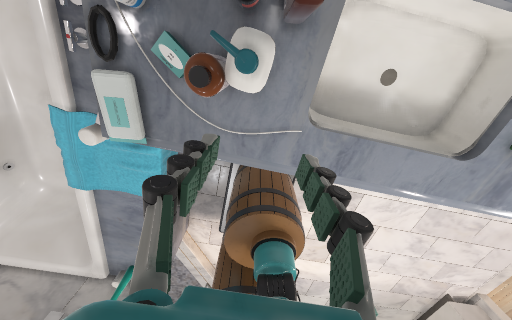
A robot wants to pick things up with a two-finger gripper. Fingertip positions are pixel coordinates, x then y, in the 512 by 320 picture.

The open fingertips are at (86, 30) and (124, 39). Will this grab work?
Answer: Yes

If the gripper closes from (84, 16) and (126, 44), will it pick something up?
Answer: Yes

